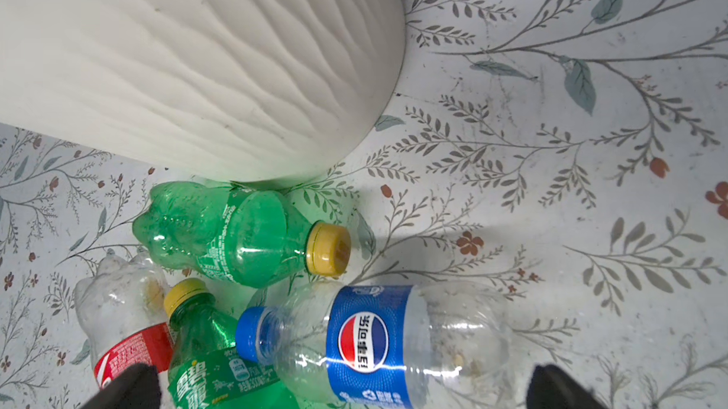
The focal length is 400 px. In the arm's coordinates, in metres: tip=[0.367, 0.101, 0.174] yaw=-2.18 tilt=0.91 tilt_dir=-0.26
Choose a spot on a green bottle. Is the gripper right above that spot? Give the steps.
Green bottle: pixel (236, 233)
Where the gripper would land: (431, 355)
Gap right in the image ≈ -0.116 m
Gap up in the image ≈ 0.063 m
Image right, in the arm's axes = (cos(yaw), sin(yaw)) = (cos(-2.18), sin(-2.18)) = (-0.572, -0.820)
Image up, in the arm's axes = (-sin(yaw), cos(yaw)) = (0.820, -0.572)
Move = gap right × image right + gap up × image up = -0.116 × (-0.572, -0.820) + 0.063 × (0.820, -0.572) = (0.118, 0.059) m
New position = tip + move = (0.367, 0.101) + (0.118, 0.059) = (0.485, 0.160) m
Distance to move = √(0.118² + 0.059²) = 0.132 m
Lined up (within 0.02 m)? 0.132 ≥ 0.02, so no
